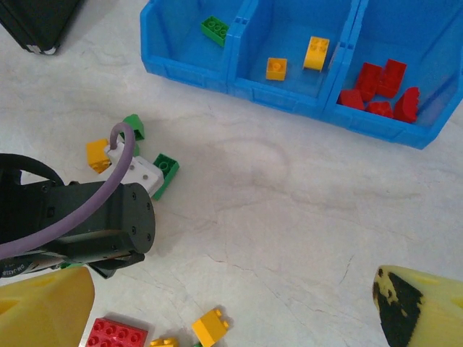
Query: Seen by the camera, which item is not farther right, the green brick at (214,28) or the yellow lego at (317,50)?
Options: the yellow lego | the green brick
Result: the green brick
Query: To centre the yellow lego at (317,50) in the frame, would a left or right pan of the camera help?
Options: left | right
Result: right
